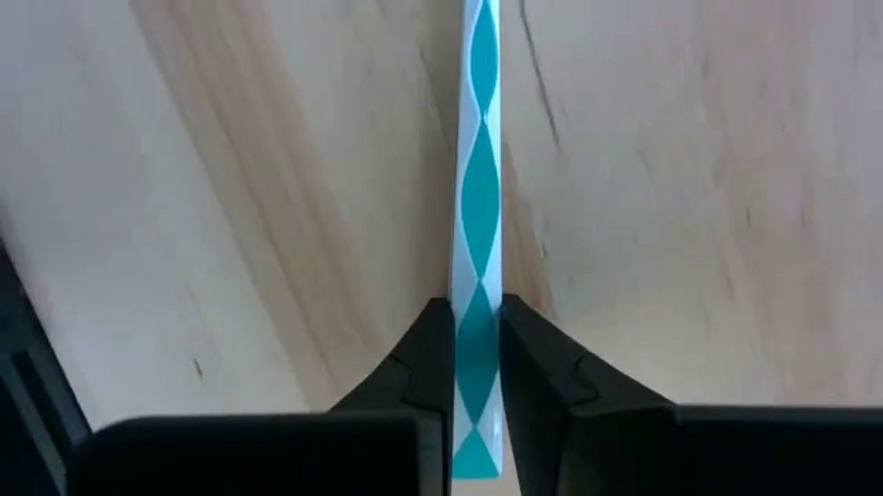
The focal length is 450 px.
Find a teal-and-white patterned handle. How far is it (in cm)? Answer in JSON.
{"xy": [478, 166], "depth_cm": 9.2}
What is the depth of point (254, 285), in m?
0.107
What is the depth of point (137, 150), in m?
0.104
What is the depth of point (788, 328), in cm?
9.2
